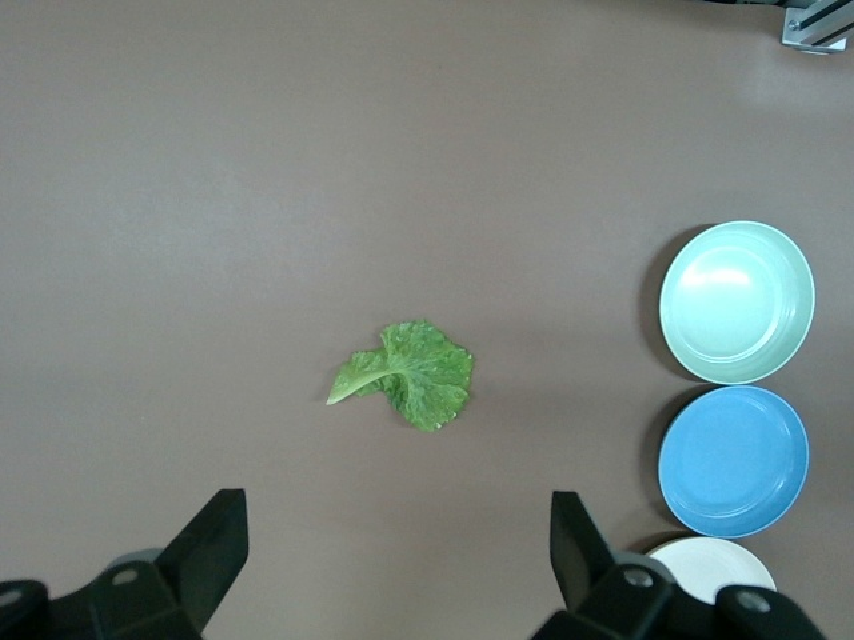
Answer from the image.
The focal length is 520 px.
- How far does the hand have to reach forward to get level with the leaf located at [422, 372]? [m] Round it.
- roughly 0.44 m
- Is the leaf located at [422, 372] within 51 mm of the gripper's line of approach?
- yes
